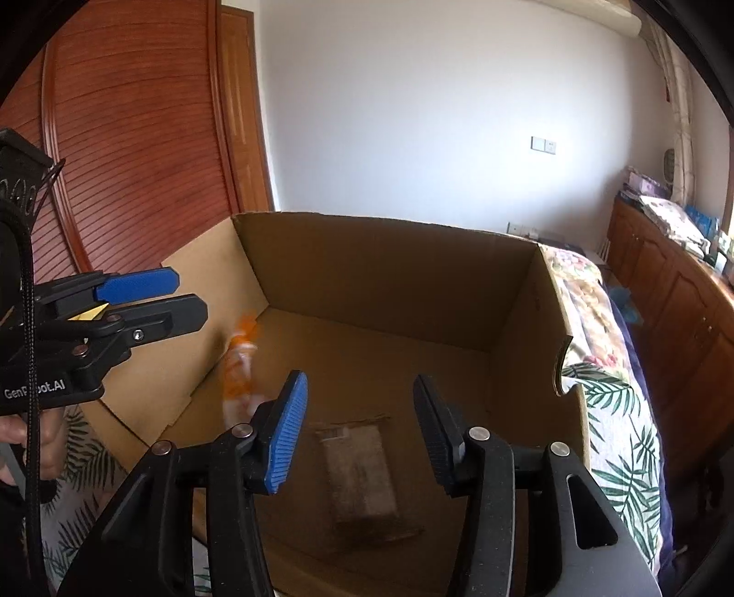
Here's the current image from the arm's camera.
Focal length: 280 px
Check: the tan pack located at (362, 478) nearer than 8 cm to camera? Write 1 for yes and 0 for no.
0
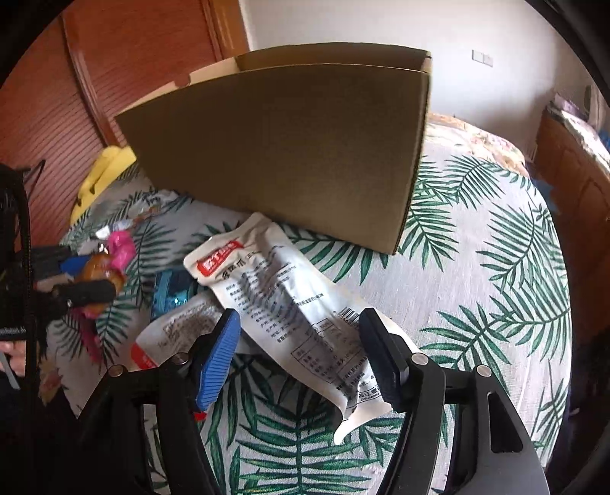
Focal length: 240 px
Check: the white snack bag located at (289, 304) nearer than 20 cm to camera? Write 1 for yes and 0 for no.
1
